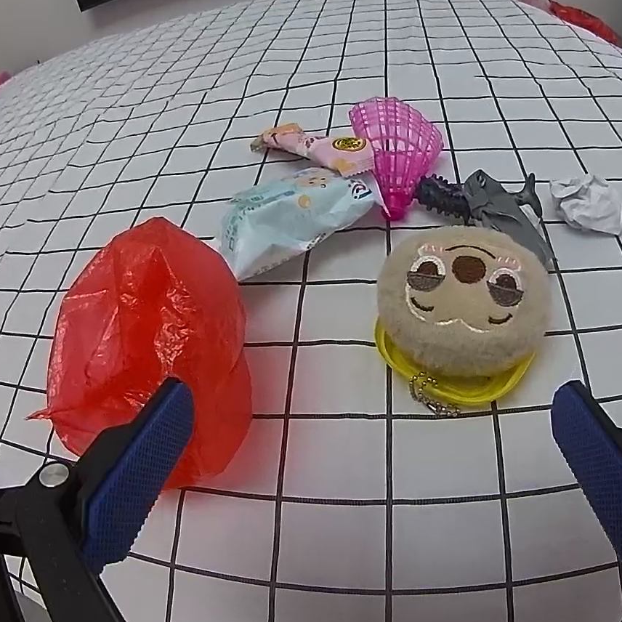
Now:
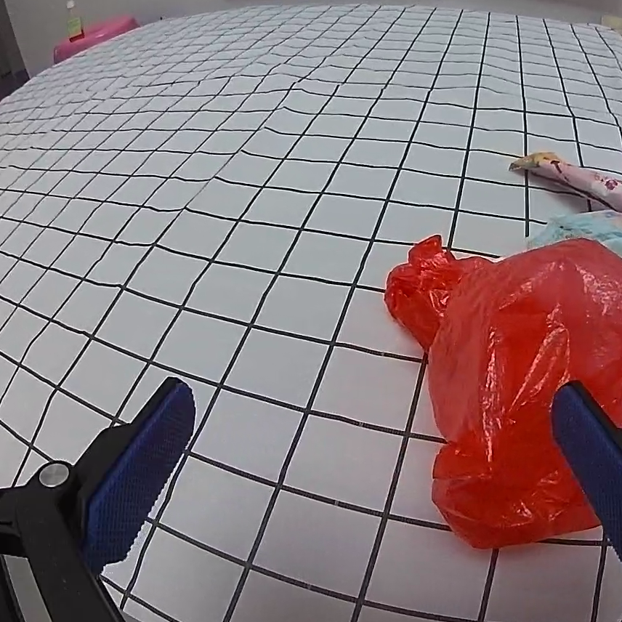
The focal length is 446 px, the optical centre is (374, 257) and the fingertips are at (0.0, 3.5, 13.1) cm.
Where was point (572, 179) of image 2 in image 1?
[286, 146]
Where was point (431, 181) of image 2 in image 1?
[180, 180]
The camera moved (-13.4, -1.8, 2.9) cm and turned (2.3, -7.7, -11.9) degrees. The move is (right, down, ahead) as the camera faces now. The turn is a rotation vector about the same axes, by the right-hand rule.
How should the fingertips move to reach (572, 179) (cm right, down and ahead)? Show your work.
Match in image 1: (286, 146)
Lens distortion: too large to triangulate
Estimated depth ≈ 27.1 cm
Right of the camera ≈ 13.1 cm
Down from the camera ≈ -5.1 cm
Offset = (right, down, depth) − fingertips = (13.1, -5.1, 27.1) − (0.0, 3.5, 13.1) = (13.1, -8.6, 14.0) cm
Would the fingertips close on that exact spot? no
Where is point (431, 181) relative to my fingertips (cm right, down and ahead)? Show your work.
Match in image 1: (180, 180)
Lens distortion: too large to triangulate
Estimated depth ≈ 31.2 cm
Right of the camera = (x − centre x) × depth ÷ focal length = (431 − 374) × 31.2 ÷ 446 = 4.0 cm
Down from the camera = (y − centre y) × depth ÷ focal length = (181 − 257) × 31.2 ÷ 446 = -5.3 cm
Offset = (right, down, depth) − fingertips = (4.0, -5.3, 31.2) − (0.0, 3.5, 13.1) = (4.0, -8.8, 18.1) cm
Would the fingertips close on that exact spot? no
